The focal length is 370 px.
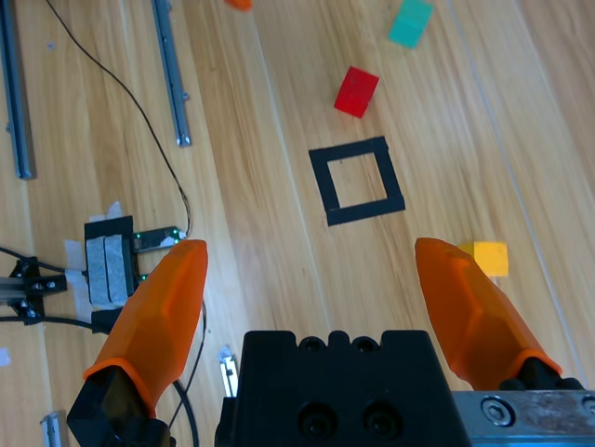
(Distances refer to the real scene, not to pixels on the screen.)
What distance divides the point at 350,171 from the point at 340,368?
409 millimetres

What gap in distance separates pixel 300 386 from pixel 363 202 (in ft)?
1.321

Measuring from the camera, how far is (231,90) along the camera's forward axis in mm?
475

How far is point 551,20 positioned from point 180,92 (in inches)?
21.41

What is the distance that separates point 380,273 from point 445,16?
38.6cm

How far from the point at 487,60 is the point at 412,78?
118 mm

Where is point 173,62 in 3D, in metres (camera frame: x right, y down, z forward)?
(-0.158, -0.215, 0.462)

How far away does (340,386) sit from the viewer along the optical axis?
71 millimetres

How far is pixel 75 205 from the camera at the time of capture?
433 millimetres

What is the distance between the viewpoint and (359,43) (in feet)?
1.647

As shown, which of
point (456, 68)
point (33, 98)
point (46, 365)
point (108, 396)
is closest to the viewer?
point (108, 396)

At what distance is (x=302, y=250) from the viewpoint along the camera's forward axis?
0.443 m

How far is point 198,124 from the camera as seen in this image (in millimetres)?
463

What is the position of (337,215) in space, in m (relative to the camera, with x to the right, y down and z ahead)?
(0.050, -0.019, 0.454)

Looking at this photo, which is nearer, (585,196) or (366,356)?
(366,356)

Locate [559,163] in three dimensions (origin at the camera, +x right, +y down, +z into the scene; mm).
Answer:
(355, -92, 488)

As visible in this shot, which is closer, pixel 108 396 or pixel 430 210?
pixel 108 396

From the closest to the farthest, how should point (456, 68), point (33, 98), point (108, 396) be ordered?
point (108, 396) < point (33, 98) < point (456, 68)

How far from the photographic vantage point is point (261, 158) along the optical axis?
18.14 inches

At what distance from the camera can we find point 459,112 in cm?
49.3

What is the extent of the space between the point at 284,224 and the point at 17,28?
1.411 feet

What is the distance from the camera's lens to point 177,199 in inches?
17.45
